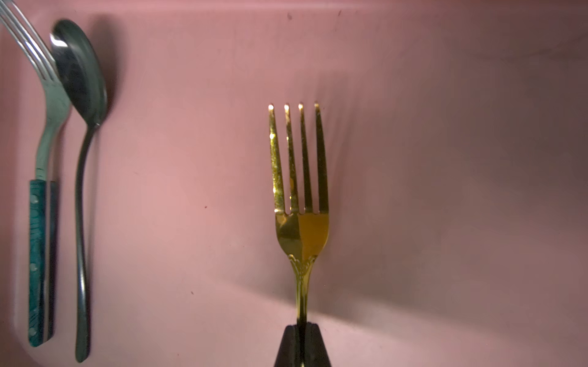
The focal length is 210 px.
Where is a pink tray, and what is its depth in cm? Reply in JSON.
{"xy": [450, 276], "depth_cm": 9.7}
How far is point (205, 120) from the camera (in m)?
0.101
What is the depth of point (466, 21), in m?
0.076
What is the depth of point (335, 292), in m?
0.109
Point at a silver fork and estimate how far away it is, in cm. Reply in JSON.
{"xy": [58, 105], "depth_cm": 11.6}
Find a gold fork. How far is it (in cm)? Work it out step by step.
Position in the image: (301, 230)
Opposite edges: (277, 235), (328, 232)
Span in the image = √((328 − 277)² + (235 − 232)²) = 51 px
Actual span ≈ 2.1 cm
Depth = focal length × actual span / span in the image = 210 × 2.1 / 51 = 8.6 cm
